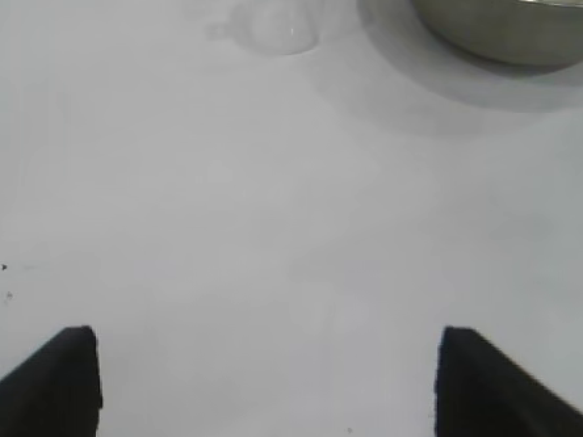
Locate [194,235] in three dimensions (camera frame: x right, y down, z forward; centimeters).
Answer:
(-5.7, 1.0, 39.9)

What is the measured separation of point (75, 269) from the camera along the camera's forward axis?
387 millimetres

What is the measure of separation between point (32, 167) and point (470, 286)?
27.7 centimetres

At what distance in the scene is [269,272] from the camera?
38.6 cm

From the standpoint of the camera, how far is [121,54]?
1.573ft

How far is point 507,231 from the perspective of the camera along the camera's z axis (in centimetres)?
39.9

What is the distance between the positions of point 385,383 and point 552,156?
0.186 metres

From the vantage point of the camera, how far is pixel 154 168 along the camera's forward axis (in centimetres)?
42.6

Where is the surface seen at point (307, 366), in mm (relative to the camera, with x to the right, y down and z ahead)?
(8, 78, 355)

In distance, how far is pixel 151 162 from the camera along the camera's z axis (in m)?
0.429

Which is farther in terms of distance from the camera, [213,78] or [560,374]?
[213,78]

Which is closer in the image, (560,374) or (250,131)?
(560,374)

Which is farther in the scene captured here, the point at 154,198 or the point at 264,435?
the point at 154,198

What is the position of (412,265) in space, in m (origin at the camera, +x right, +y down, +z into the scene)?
(0.069, 0.027, 0.387)

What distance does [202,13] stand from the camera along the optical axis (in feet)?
1.647

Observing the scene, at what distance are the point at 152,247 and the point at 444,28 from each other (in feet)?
0.774

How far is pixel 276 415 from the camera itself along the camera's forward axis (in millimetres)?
341

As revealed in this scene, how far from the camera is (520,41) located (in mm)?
413

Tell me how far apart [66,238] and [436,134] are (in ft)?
0.785

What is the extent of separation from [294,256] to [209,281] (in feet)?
0.167

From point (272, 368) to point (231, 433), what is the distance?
0.039m
